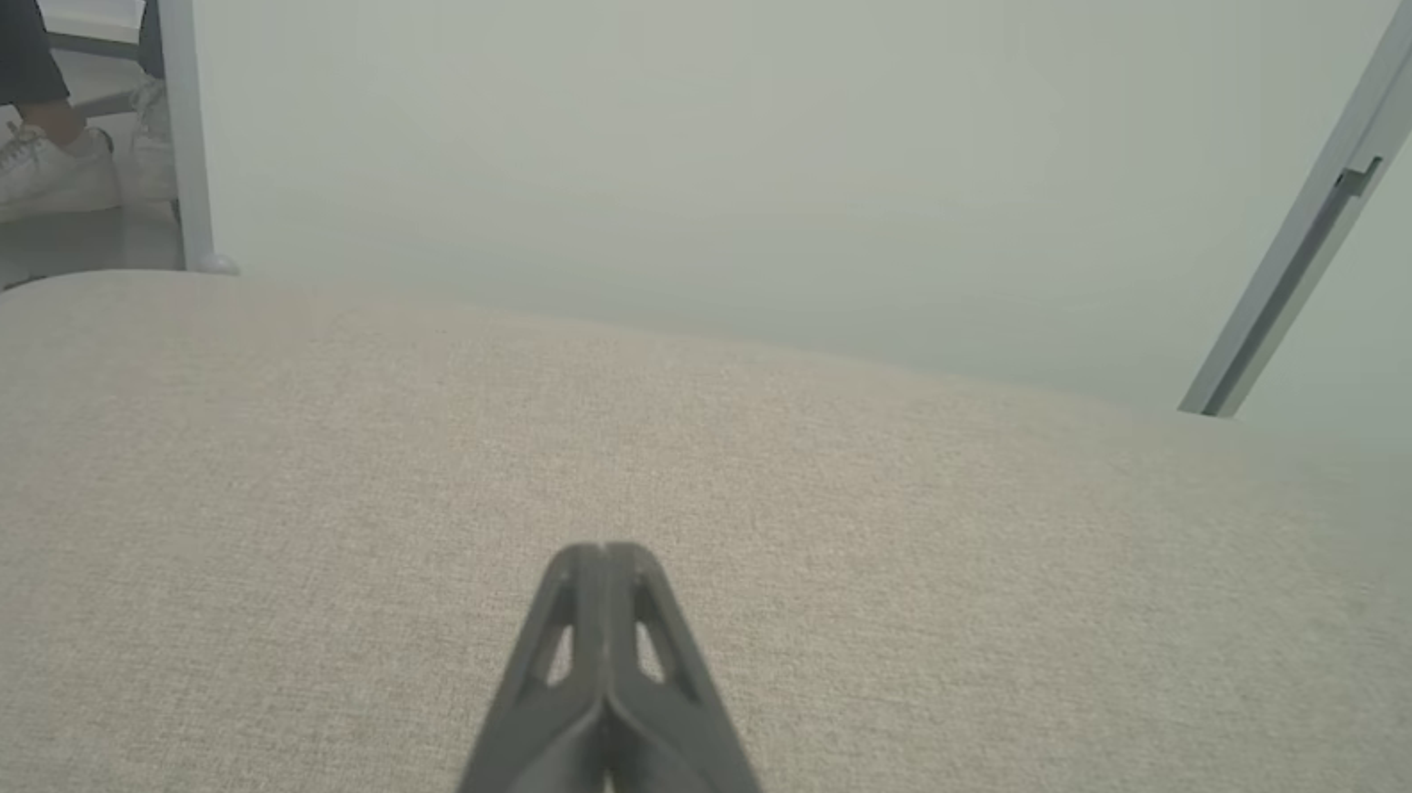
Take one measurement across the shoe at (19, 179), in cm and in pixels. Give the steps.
True size ≈ 15.5 cm
Endpoints: (12, 125), (24, 217)
Size in the image = √((24 − 12)² + (217 − 125)²) = 93 px
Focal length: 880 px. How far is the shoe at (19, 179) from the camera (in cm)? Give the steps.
Depth = focal length × true size / size in the image = 880 × 15.5 / 93 = 146.7 cm
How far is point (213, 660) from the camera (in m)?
0.26
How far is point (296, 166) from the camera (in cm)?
77.3
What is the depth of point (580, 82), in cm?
72.3
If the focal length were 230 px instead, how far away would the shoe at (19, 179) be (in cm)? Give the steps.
Depth = focal length × true size / size in the image = 230 × 15.5 / 93 = 38.3 cm
